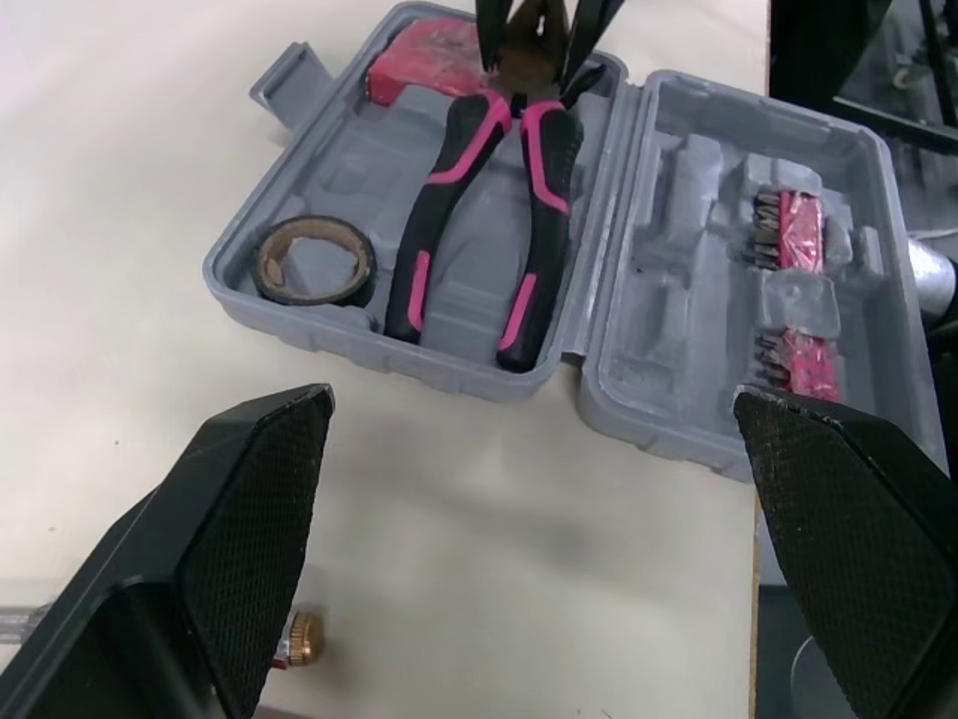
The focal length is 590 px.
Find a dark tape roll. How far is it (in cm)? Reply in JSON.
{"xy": [318, 228], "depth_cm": 21.5}
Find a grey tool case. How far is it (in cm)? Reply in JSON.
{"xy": [663, 310], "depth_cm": 21.8}
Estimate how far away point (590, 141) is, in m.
0.25
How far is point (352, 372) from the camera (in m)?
0.20
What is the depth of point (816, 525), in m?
0.08
